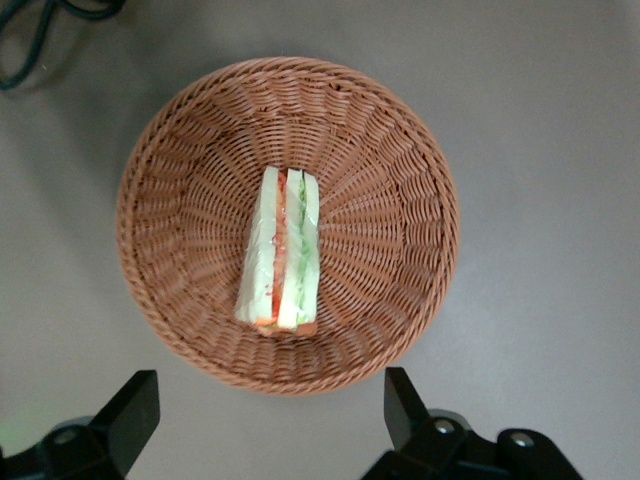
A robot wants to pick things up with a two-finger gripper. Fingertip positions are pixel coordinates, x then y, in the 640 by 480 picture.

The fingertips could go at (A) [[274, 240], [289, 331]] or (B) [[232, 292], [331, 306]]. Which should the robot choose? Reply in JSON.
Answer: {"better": "B", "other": "slips"}

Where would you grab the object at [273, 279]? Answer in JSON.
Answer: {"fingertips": [[234, 282], [329, 291]]}

